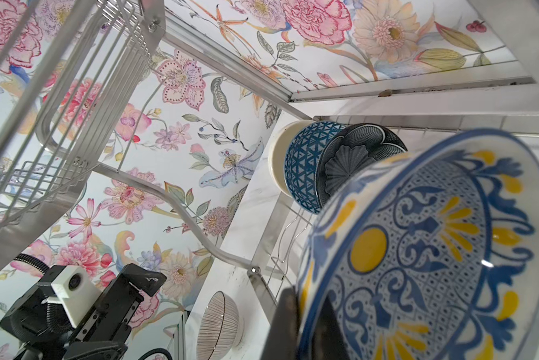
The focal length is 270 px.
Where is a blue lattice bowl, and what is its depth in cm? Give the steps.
Location: (309, 142)
Edges: (297, 201), (320, 121)
Size in the image = √((320 - 297)² + (201 - 121)²) = 83 px
Actual size ≈ 9.8 cm
Distance from the camera = focal length · actual size / size in the image = 270 · 9.8 / 83 = 31.9 cm
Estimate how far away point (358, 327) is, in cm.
12.3
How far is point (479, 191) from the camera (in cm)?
12.1
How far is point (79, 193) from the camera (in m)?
0.354
